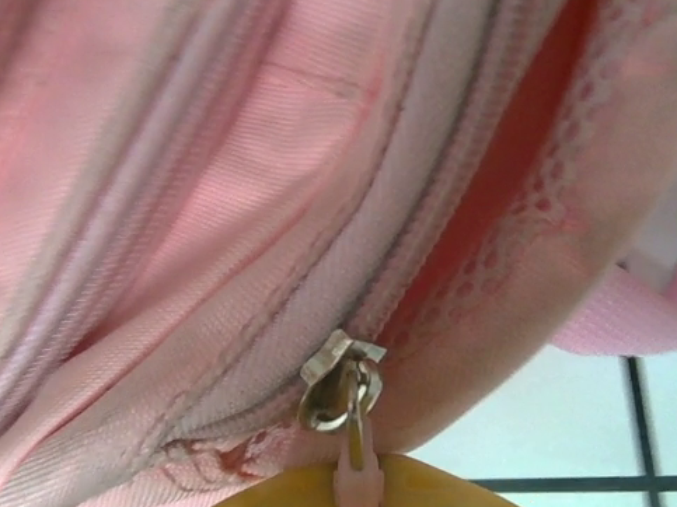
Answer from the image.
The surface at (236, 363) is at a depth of 93 mm.
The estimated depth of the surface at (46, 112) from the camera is 97 mm.
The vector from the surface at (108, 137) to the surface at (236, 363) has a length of 43 mm.
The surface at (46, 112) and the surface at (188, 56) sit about 27 mm from each other.
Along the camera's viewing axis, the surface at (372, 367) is 90 mm out.
